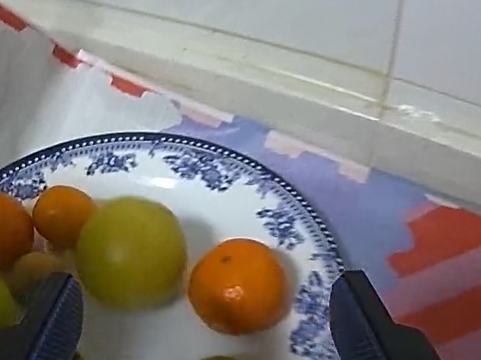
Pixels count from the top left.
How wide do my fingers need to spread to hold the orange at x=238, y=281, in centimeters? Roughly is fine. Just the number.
4
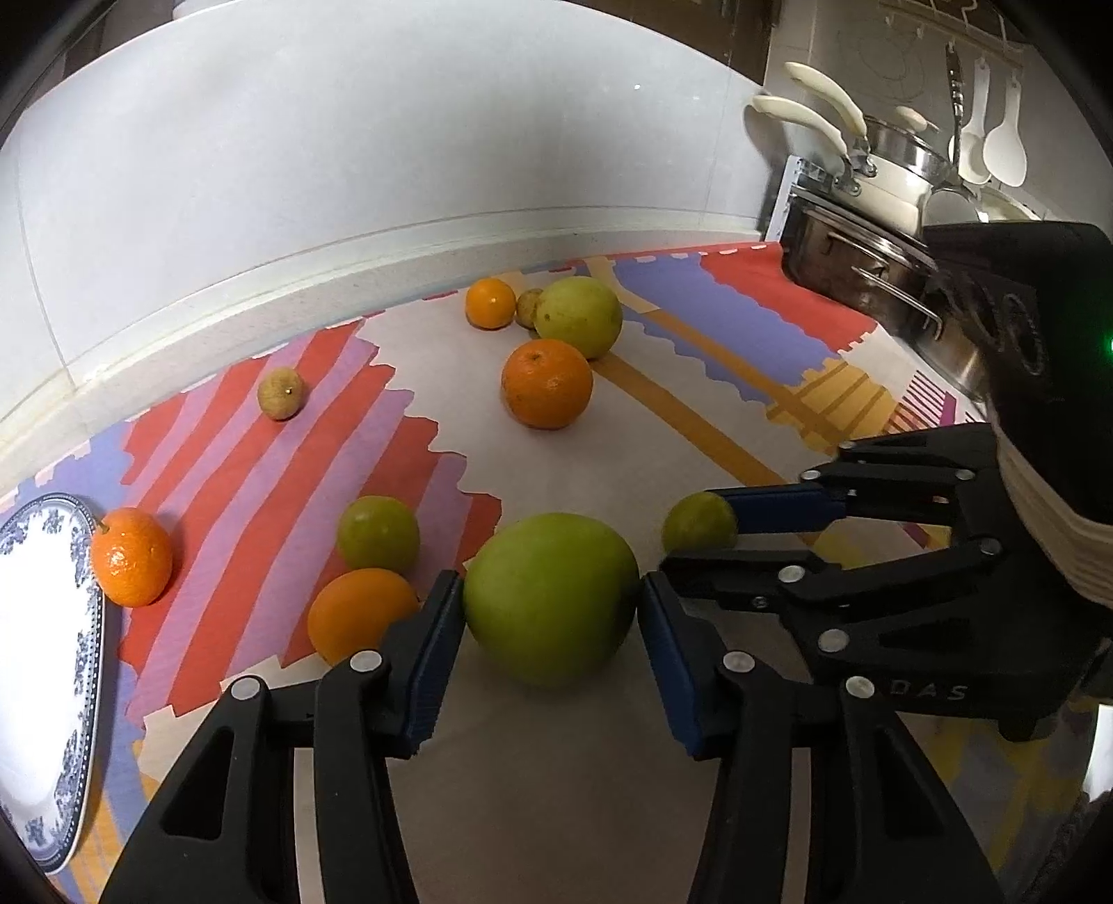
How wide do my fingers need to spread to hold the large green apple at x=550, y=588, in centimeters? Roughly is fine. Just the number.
5
